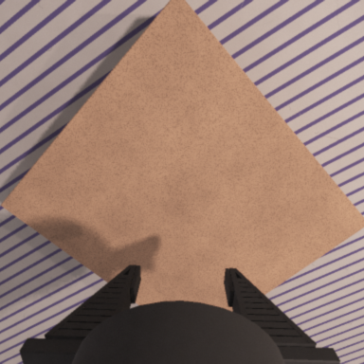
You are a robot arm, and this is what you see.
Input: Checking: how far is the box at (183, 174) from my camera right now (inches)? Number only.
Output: 7.9
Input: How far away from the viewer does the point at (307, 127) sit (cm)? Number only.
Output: 23.9
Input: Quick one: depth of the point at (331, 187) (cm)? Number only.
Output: 20.3
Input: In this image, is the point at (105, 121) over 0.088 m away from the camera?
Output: yes
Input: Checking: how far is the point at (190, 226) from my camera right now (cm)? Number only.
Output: 21.9
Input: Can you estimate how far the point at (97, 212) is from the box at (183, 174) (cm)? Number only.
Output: 8.3
